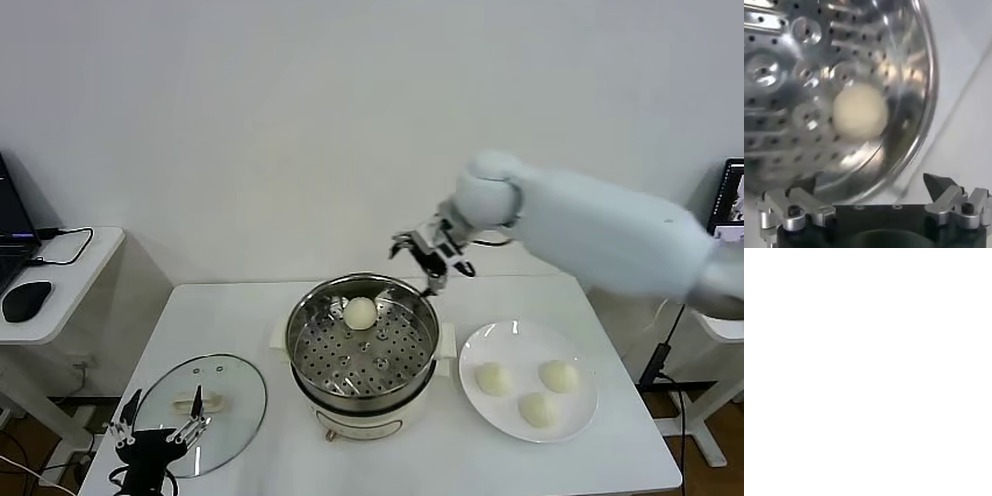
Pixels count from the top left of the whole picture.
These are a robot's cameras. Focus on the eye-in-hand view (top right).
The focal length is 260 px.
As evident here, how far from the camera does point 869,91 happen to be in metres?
0.324

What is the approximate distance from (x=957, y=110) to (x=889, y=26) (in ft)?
1.192

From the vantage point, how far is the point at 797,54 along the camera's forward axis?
317 millimetres

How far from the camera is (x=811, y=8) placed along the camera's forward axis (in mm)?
324

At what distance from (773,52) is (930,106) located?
0.669ft

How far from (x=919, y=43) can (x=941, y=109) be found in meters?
0.326

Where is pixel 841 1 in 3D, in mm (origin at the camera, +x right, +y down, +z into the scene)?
(-34, -162, 343)

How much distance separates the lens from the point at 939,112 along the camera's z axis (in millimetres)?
638

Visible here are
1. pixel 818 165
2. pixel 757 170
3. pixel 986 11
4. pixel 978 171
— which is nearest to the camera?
pixel 757 170

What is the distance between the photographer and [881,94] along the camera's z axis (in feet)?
1.206

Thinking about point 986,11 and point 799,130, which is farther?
point 986,11

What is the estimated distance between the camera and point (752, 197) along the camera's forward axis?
9.70 inches

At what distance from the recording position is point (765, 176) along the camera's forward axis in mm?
303

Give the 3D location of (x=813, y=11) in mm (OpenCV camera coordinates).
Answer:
(-68, -141, 326)

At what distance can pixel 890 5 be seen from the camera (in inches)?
13.46

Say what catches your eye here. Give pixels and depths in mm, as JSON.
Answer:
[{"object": "bun", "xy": [859, 110], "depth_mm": 308}]

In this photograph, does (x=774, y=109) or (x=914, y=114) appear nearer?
(x=774, y=109)

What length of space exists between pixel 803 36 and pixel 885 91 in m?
0.130
